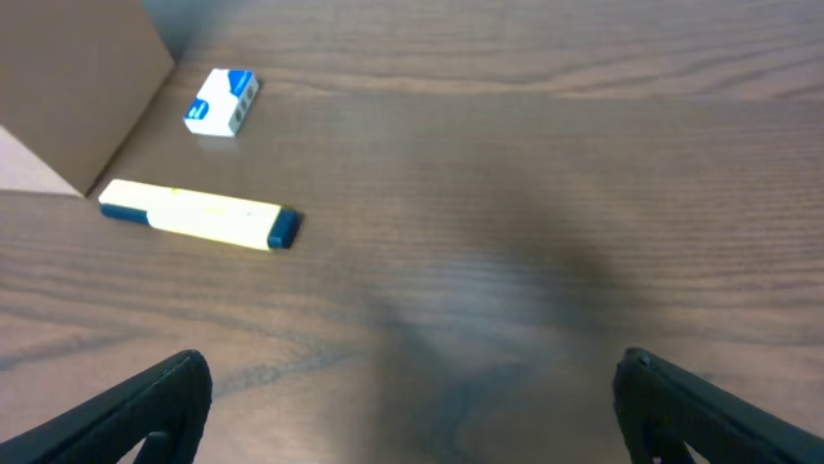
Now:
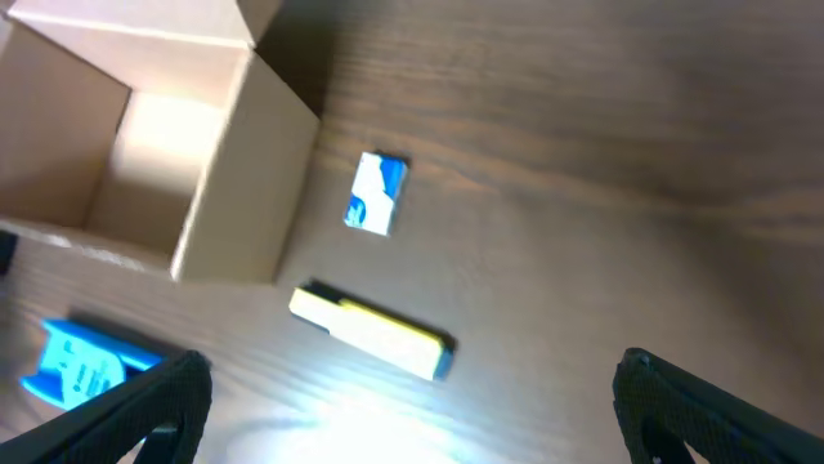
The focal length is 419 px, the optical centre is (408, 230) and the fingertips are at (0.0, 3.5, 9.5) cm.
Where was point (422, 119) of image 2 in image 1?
[275, 56]
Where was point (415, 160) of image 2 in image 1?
[266, 81]
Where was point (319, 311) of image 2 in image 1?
[138, 196]
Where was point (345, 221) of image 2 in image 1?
[185, 120]
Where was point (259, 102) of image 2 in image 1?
out of view
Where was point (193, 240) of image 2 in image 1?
out of view
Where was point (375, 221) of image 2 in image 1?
[217, 114]
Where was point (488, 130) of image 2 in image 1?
[336, 57]
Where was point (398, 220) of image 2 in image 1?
[245, 123]
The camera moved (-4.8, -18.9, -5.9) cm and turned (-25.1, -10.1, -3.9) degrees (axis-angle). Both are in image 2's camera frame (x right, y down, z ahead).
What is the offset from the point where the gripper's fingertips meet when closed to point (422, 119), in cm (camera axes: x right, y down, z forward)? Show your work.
Same point in image 1: (275, 56)
Lens distortion: small
Corrected for the turn = (275, 56) rotated by (25.1, 10.1, 3.9) degrees = (344, -223)
Disparity in y = -223 − 119 = -342 px
Pixels from centre = -223 − 230 = -453 px
Depth = (focal length × move down − pixels from centre × move ahead) ÷ disparity = (419 × (-18.9) − (-453) × (-5.9)) ÷ (-342) = (-7919.1 − 2672.7) ÷ (-342) = -10591.8 ÷ (-342) = 31.0 cm
Right of the camera = (x − centre x) × depth ÷ focal length = (422 − 408) × 31.0 ÷ 419 = 1.0 cm
Down from the camera = (y − centre y) × depth ÷ focal length = (119 − 230) × 31.0 ÷ 419 = -8.2 cm
Offset = (right, down, depth) − fingertips = (1.0, -8.2, 31.0) − (0.0, 3.5, 9.5) = (1.0, -11.7, 21.5) cm
Between the fingers? no
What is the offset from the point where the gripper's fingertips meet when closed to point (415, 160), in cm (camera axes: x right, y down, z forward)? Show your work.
Same point in image 1: (266, 81)
Lens distortion: small
Corrected for the turn = (266, 81) rotated by (25.1, 10.1, 3.9) degrees = (334, -179)
Disparity in y = -179 − 160 = -339 px
Pixels from centre = -179 − 230 = -409 px
Depth = (focal length × move down − pixels from centre × move ahead) ÷ disparity = (419 × (-18.9) − (-409) × (-5.9)) ÷ (-339) = (-7919.1 − 2413.1) ÷ (-339) = -10332.2 ÷ (-339) = 30.5 cm
Right of the camera = (x − centre x) × depth ÷ focal length = (415 − 408) × 30.5 ÷ 419 = 0.5 cm
Down from the camera = (y − centre y) × depth ÷ focal length = (160 − 230) × 30.5 ÷ 419 = -5.1 cm
Offset = (right, down, depth) − fingertips = (0.5, -5.1, 30.5) − (0.0, 3.5, 9.5) = (0.5, -8.6, 21.0) cm
Between the fingers? no
